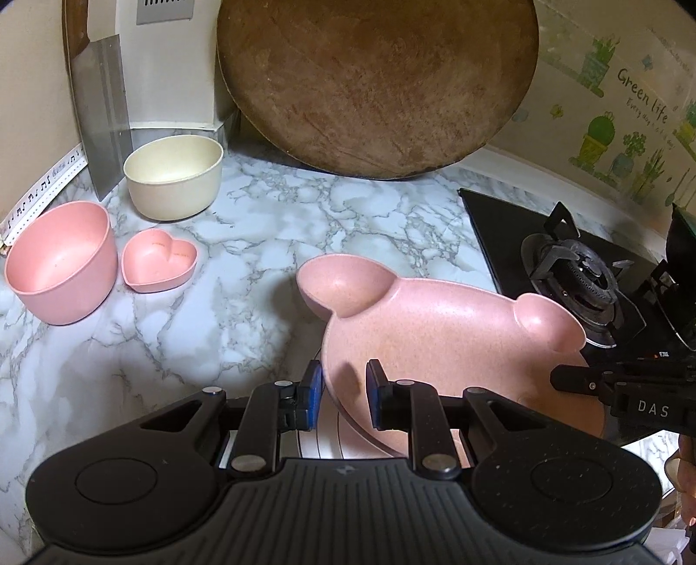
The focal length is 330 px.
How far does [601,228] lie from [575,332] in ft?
1.90

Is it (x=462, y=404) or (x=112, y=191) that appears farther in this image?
(x=112, y=191)

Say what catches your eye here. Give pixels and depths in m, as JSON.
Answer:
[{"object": "marble counter", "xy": [269, 226], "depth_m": 0.332}, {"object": "chopping board", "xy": [373, 82], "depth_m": 0.321}]

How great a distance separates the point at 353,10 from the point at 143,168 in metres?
0.29

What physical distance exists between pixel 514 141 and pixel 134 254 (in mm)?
608

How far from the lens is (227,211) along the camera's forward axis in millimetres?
336

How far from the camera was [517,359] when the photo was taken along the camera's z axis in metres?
0.21

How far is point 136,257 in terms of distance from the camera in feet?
0.84

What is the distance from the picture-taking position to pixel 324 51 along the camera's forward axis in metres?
0.29

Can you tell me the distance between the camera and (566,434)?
0.198ft

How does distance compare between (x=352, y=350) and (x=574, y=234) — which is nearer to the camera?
(x=352, y=350)

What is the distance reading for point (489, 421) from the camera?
0.07m

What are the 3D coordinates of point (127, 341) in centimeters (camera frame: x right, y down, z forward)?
(-17.2, 4.1, 21.4)

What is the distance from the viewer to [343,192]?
0.40 meters

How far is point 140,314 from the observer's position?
23.3 cm

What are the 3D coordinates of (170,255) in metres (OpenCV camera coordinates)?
(-0.162, -0.031, 0.271)

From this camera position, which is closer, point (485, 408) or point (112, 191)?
point (485, 408)

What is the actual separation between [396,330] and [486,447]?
0.475ft
